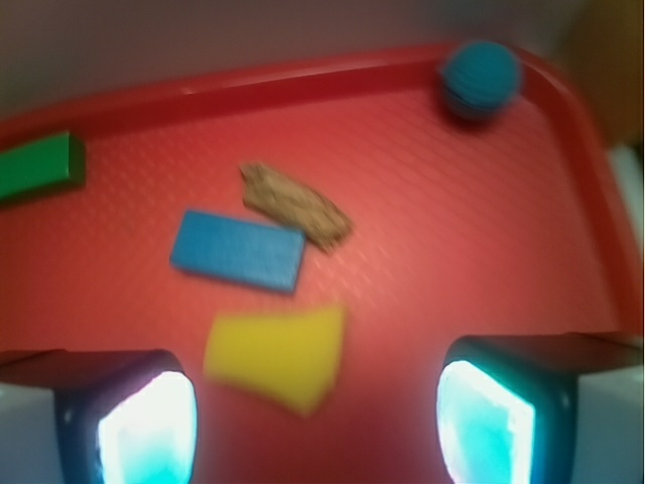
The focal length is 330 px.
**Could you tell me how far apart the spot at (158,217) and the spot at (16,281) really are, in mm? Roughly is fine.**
about 89 millimeters

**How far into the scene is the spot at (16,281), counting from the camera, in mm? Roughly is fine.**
about 172 millimeters

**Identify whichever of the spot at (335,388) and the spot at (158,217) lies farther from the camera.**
the spot at (158,217)

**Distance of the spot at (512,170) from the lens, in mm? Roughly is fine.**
about 182 millimeters

